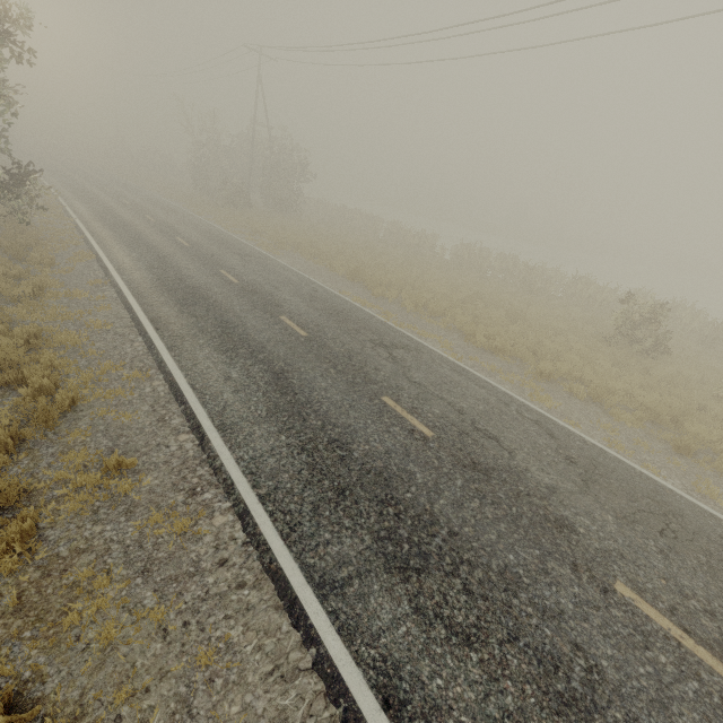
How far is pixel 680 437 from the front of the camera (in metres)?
9.50

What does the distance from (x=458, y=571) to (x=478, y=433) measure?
3325 millimetres

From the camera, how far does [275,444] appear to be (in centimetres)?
643

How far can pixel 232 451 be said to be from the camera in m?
6.17

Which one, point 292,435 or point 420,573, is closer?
point 420,573

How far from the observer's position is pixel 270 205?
113 ft

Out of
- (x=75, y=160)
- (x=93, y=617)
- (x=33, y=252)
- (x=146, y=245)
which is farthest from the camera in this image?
(x=75, y=160)

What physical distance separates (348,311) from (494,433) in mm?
7193

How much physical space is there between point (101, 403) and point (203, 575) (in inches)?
170

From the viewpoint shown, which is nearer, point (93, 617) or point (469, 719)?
point (469, 719)

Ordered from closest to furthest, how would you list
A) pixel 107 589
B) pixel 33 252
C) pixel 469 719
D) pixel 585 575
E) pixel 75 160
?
pixel 469 719 < pixel 107 589 < pixel 585 575 < pixel 33 252 < pixel 75 160

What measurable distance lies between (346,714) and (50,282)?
44.8ft

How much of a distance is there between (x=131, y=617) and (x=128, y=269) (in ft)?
41.8

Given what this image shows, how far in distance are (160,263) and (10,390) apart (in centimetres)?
879

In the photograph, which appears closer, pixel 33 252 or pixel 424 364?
pixel 424 364

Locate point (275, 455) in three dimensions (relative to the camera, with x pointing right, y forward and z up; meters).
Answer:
(-1.48, 6.20, -1.62)

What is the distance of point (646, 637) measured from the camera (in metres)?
4.42

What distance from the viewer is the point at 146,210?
77.1 ft

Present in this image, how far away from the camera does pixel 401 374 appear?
9414 mm

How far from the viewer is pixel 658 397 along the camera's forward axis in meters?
10.8

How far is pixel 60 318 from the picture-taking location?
950 cm

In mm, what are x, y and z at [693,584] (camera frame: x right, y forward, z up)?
(4779, 5211, -3216)
